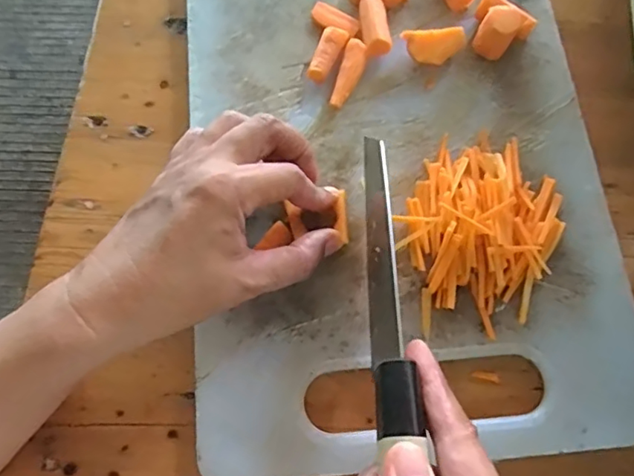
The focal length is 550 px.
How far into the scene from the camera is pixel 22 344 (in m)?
0.252

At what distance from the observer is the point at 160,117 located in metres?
0.368

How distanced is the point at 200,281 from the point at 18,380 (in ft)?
0.302

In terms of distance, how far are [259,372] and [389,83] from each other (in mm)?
202

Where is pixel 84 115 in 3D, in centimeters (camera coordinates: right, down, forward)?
(-15.8, -8.3, 37.0)

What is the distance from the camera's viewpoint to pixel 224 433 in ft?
0.956

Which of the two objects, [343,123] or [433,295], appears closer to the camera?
[433,295]

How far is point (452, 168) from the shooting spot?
331 millimetres

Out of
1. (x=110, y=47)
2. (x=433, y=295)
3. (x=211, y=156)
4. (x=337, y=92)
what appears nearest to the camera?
(x=211, y=156)

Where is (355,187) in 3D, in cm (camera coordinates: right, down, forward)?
(2.4, -3.2, 33.9)

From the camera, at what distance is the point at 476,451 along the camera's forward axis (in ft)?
0.697

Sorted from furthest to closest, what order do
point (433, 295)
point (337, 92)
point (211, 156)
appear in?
point (337, 92) → point (433, 295) → point (211, 156)

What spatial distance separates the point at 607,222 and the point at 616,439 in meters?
0.122

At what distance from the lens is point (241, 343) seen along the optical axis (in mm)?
306

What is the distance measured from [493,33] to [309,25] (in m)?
0.122

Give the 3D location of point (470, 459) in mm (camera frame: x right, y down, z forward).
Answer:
(59, 85, 210)

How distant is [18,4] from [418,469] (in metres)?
1.318

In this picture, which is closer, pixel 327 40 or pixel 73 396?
pixel 73 396

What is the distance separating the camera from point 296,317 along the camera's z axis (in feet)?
1.025

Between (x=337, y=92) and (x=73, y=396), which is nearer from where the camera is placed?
(x=73, y=396)

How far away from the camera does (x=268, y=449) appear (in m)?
0.289

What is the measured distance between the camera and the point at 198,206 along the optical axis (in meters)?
0.260

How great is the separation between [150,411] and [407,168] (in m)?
0.209
